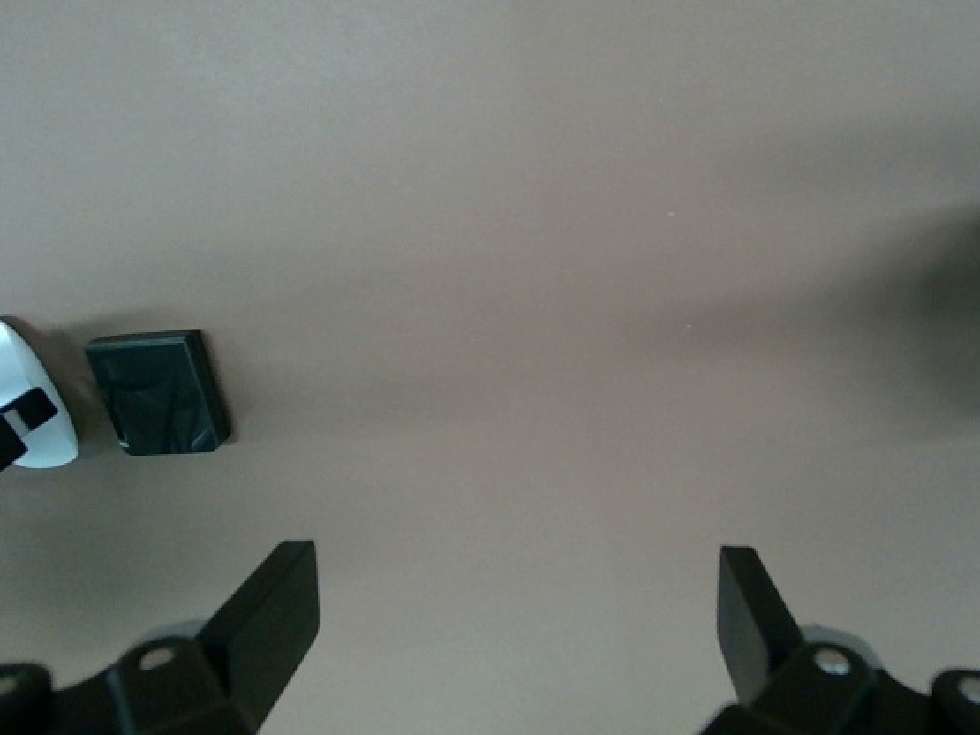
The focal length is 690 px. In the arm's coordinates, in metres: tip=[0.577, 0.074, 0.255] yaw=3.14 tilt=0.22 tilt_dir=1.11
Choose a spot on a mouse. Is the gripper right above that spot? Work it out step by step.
Mouse: pixel (34, 410)
Spot straight below the gripper: (589, 277)
Gap right in the picture ≈ -0.365 m
Gap up in the picture ≈ -0.088 m
Picture right, in the arm's axes = (cos(yaw), sin(yaw)) = (cos(3.14), sin(3.14)) = (-1.000, 0.002)
Picture up, in the arm's axes = (-sin(yaw), cos(yaw)) = (-0.002, -1.000)
Move = gap right × picture right + gap up × picture up = -0.365 × (-1.000, 0.002) + (-0.088) × (-0.002, -1.000) = (0.365, 0.087) m
New position = tip + move = (0.577, 0.074) + (0.365, 0.087) = (0.942, 0.161) m
Length of the move = √(0.365² + 0.087²) = 0.375 m
Lined up (within 0.02 m)? 0.375 ≥ 0.02, so no
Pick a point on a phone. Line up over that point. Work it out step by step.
Phone: pixel (159, 391)
Spot straight below the gripper: (589, 277)
Gap right in the picture ≈ -0.282 m
Gap up in the picture ≈ -0.075 m
Picture right, in the arm's axes = (cos(yaw), sin(yaw)) = (cos(3.14), sin(3.14)) = (-1.000, 0.002)
Picture up, in the arm's axes = (-sin(yaw), cos(yaw)) = (-0.002, -1.000)
Move = gap right × picture right + gap up × picture up = -0.282 × (-1.000, 0.002) + (-0.075) × (-0.002, -1.000) = (0.282, 0.074) m
New position = tip + move = (0.577, 0.074) + (0.282, 0.074) = (0.859, 0.148) m
Length of the move = √(0.282² + 0.074²) = 0.292 m
Already lined up (within 0.02 m)? 0.292 ≥ 0.02, so no
